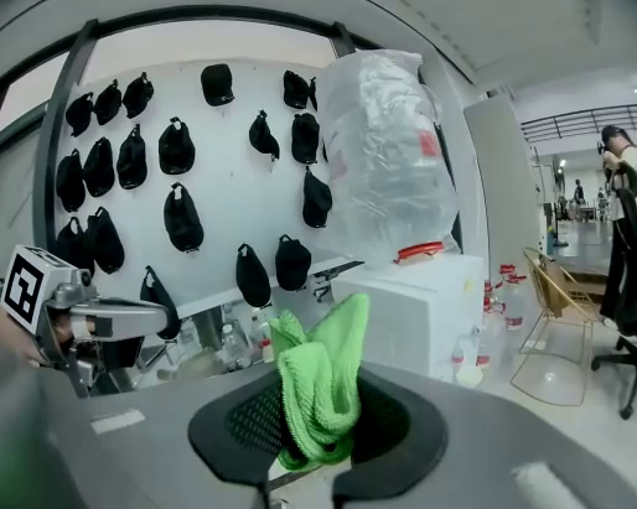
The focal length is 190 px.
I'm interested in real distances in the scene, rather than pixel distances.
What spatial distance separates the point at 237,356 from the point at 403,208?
73.2 centimetres

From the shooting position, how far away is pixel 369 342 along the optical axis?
15.13 inches

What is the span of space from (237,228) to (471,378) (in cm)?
95.1

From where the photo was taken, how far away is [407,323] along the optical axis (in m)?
0.283

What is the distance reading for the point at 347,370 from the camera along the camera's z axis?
0.254 feet

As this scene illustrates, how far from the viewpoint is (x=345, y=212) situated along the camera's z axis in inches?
15.68

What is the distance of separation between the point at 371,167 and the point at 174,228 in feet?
2.255

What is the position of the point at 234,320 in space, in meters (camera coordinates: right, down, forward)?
(-0.440, 0.339, 0.895)

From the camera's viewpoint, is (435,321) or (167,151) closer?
(435,321)

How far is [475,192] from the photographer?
1286 mm

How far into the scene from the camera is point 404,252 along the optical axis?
34.4cm

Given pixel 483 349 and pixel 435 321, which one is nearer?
pixel 435 321

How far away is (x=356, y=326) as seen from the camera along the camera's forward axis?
97 millimetres

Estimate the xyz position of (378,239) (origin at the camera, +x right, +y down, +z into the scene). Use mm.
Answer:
(116, -30, 353)

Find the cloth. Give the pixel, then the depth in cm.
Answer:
[317, 384], 7.6 cm

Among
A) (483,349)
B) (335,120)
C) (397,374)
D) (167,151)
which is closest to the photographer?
(397,374)

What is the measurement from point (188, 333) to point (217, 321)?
0.578ft

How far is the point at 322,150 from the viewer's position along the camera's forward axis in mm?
934
